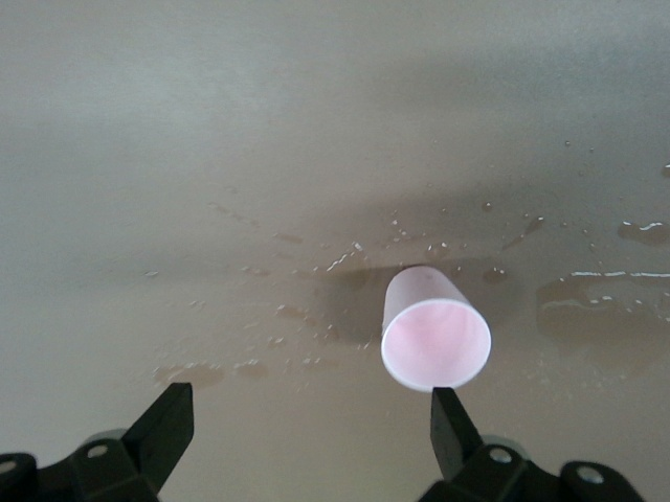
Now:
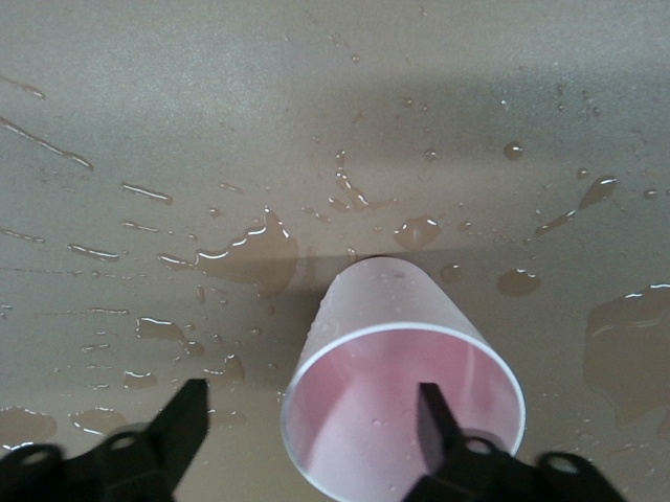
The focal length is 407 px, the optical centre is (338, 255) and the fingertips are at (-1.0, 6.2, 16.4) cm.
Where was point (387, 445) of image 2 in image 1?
[428, 363]
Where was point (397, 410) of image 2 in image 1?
[430, 349]
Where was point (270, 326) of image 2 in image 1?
[354, 307]
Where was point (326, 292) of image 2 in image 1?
[387, 287]
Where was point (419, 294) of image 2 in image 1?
[440, 287]
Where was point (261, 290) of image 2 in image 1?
[349, 287]
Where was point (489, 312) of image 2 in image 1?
[479, 293]
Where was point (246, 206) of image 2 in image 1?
[341, 242]
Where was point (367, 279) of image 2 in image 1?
[412, 279]
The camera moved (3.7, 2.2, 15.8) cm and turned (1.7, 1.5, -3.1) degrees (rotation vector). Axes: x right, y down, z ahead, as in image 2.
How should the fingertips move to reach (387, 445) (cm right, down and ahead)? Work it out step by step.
Same point in image 1: (428, 363)
Lens distortion: small
Without the rotation = (428, 363) rotated by (-1.7, -1.5, 3.1) degrees = (411, 380)
Disparity in y = 380 - 445 = -65 px
Pixels from centre = 380 - 255 = 125 px
Depth = (focal length × move down - pixels from centre × move ahead) / disparity = (407 × 2.2 - 125 × 15.8) / (-65) = (895.4 - 1975) / (-65) = -1079.6 / (-65) = 16.6 cm
Right of the camera = (x - centre x) × depth / focal length = (387 - 338) × 16.6 / 407 = 2.0 cm
Down from the camera = (y - centre y) × depth / focal length = (445 - 255) × 16.6 / 407 = 7.7 cm
Offset = (right, down, depth) - fingertips = (2.0, 7.7, 16.6) - (-1.0, 6.2, 16.4) = (3.0, 1.5, 0.2) cm
Is that point where the fingertips would close? maybe
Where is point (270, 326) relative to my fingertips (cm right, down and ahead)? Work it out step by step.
Same point in image 1: (354, 307)
Lens distortion: small
Without the rotation = (354, 307) rotated by (-1.7, -1.5, 3.1) degrees = (340, 320)
Disparity in x = 340 - 270 = 70 px
Pixels from centre = 340 - 338 = 2 px
Depth = (focal length × move right - pixels from centre × move ahead) / disparity = (407 × 3.7 - 2 × 15.8) / 70 = (1505.9 - 31.6) / 70 = 1474.3 / 70 = 21.1 cm
Right of the camera = (x - centre x) × depth / focal length = (270 - 338) × 21.1 / 407 = -3.5 cm
Down from the camera = (y - centre y) × depth / focal length = (326 - 255) × 21.1 / 407 = 3.7 cm
Offset = (right, down, depth) - fingertips = (-3.5, 3.7, 21.1) - (-1.0, 6.2, 16.4) = (-2.5, -2.5, 4.7) cm
Is that point where the fingertips would close? no
